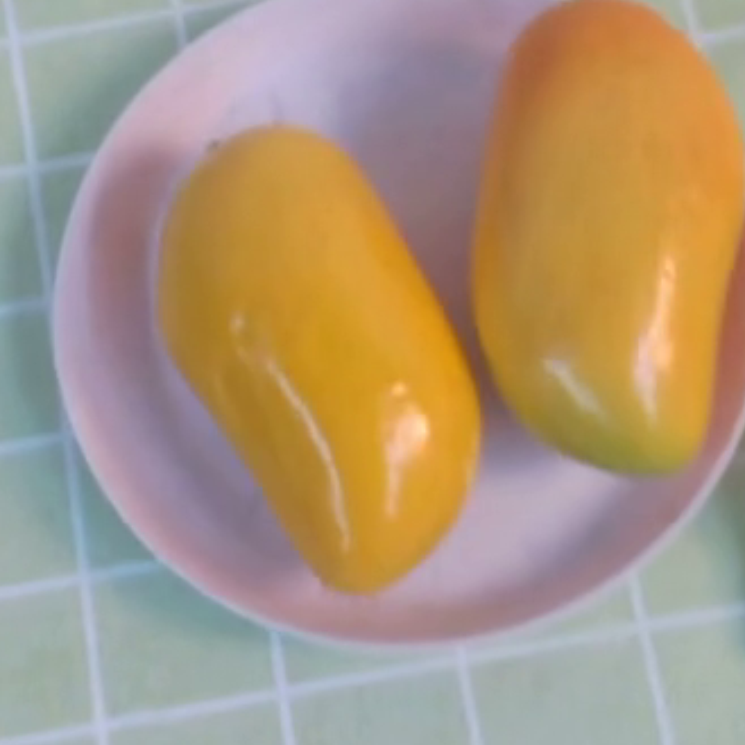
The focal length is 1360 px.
**Order the larger mango at 304,327 and the pink plate by distance to the camera: which is closest? Answer in a sentence.**
The larger mango is closest.

**How big is the larger mango at 304,327 along its longest side in m? Tell me briefly.**
around 0.109 metres

**What's the larger mango at 304,327's width in m? Answer in a sentence.**
I'd put it at 0.063 metres.

**What's the 3D distance the larger mango at 304,327 to the pink plate at 381,60 in m? Tell me briefly.**
Close to 0.106 metres.

